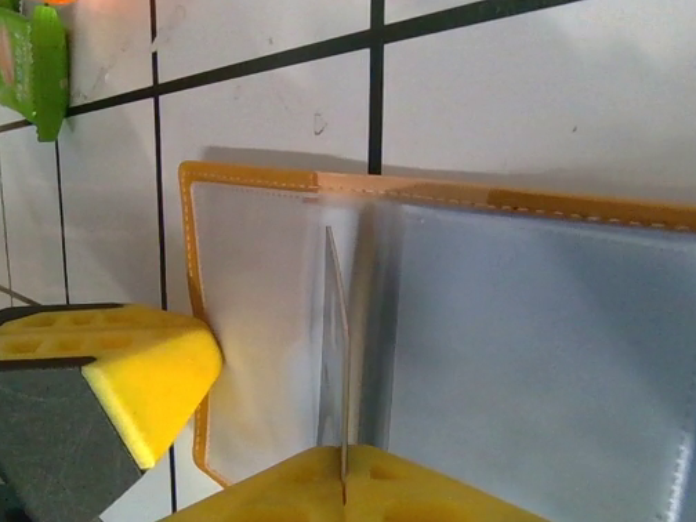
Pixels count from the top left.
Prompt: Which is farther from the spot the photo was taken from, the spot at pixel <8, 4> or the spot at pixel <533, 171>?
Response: the spot at pixel <8, 4>

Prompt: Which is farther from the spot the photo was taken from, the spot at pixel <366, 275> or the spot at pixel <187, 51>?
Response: the spot at pixel <187, 51>

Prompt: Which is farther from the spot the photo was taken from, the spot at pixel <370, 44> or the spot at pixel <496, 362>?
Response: the spot at pixel <370, 44>

